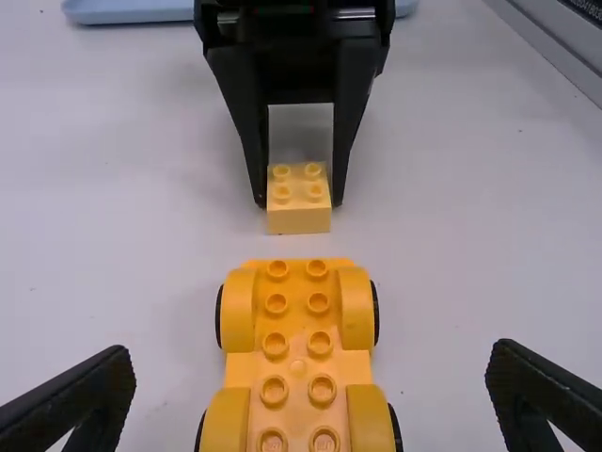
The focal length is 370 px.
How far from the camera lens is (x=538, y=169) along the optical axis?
0.760ft

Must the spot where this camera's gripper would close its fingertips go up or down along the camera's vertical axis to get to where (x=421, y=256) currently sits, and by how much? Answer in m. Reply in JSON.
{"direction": "up", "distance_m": 0.021}

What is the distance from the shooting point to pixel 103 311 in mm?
165

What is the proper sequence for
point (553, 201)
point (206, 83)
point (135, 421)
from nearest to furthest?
point (135, 421) → point (553, 201) → point (206, 83)

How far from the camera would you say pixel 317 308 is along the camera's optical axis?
143 millimetres

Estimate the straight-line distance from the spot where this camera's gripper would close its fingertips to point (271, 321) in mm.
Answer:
48

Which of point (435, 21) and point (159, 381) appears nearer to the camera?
point (159, 381)

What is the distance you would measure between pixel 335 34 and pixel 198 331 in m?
0.15

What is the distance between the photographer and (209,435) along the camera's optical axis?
106 millimetres

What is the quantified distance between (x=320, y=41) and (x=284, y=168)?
64 mm

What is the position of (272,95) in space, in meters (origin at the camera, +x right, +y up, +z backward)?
(-0.023, 0.082, -0.225)

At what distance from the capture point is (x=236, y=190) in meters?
0.22

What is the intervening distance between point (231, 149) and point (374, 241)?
0.12 metres

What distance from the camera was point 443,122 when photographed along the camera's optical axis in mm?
267

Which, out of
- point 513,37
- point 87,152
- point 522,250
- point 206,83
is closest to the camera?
point 522,250

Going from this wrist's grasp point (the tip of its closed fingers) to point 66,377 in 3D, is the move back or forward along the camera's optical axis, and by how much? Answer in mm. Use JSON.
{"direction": "back", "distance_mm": 22}

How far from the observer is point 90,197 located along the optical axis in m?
0.21

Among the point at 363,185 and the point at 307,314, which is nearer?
the point at 307,314

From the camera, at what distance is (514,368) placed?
8.3 cm

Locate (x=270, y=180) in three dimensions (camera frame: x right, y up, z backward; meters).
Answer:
(-0.021, 0.026, -0.198)

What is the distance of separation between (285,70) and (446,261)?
13.7 centimetres

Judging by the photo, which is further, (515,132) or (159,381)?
(515,132)

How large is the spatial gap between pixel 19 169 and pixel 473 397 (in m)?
0.28

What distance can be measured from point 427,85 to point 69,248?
281 millimetres

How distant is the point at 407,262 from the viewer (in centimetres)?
18.4

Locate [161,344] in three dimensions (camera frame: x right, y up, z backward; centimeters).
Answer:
(-6.3, -4.9, -15.5)

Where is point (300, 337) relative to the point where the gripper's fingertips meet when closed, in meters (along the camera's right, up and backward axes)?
(-0.004, -0.005, -0.041)
